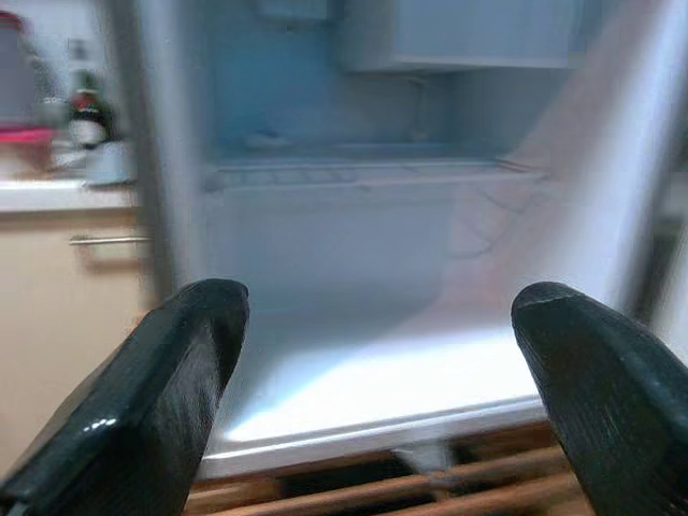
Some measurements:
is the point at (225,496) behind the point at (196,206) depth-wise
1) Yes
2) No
1)
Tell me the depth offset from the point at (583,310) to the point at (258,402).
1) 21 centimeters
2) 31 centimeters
2)
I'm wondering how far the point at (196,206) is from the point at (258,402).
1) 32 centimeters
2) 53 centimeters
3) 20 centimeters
3)
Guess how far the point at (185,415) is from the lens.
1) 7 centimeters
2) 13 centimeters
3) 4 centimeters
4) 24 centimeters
1)
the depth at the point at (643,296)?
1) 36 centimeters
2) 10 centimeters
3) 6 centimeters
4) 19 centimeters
1)
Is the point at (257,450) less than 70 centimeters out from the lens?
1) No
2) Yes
2)
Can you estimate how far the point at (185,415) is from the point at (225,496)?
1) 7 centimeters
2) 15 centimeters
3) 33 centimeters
3)
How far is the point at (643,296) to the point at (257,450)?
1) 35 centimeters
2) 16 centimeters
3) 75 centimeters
1)
